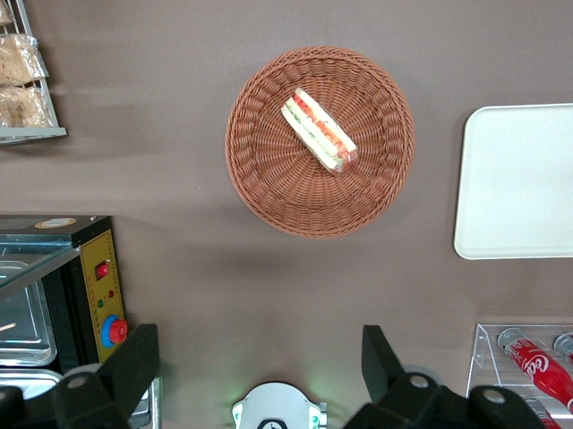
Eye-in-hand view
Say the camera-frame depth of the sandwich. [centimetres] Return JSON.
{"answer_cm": 49.0}
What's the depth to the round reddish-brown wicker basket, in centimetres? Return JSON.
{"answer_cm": 60.1}
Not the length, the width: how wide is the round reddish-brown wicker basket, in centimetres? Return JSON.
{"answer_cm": 29.2}
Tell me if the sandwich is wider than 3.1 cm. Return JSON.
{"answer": true}
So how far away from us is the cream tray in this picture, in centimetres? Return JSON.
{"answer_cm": 59.8}
